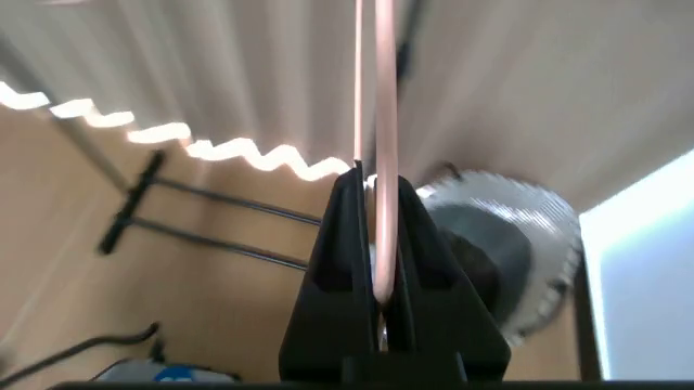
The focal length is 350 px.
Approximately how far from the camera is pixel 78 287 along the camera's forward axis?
39.51 inches

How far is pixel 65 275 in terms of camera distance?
101.2 centimetres

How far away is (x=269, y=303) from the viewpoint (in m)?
1.038

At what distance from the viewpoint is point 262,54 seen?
863 mm

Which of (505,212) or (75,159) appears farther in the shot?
(75,159)

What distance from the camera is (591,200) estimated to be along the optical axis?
1063 millimetres

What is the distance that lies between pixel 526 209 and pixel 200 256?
92.3cm

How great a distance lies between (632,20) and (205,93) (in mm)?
1012

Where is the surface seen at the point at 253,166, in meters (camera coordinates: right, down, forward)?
(-0.317, -0.101, 1.208)

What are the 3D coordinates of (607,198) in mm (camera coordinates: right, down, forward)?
(773, 10, 1025)

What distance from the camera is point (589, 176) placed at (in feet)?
3.358

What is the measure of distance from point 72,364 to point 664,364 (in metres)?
1.478

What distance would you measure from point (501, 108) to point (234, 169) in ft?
2.768

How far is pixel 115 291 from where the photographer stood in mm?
1008

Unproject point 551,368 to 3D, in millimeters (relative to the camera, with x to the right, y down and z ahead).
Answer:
(587, 496, 992)

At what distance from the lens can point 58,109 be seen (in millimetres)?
1175

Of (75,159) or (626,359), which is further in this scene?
(75,159)

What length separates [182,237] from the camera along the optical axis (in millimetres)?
1088

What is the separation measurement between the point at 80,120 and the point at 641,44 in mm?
1581

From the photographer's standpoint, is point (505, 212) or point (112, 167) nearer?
point (505, 212)

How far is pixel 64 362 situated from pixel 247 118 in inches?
33.12
